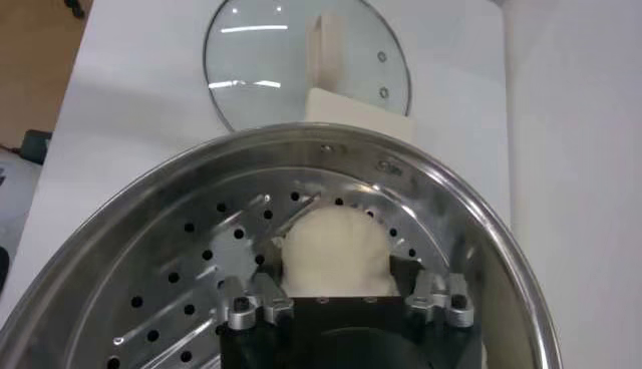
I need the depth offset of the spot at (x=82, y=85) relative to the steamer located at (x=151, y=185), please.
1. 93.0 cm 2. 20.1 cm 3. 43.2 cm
2.
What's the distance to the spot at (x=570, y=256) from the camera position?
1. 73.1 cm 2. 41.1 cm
2.
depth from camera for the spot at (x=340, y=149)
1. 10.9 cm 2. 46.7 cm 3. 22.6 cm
3.
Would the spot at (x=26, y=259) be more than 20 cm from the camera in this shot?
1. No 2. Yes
2.
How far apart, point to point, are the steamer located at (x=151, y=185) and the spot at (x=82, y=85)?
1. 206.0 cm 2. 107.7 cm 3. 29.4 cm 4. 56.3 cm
3.
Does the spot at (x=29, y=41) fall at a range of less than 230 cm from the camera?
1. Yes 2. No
1.
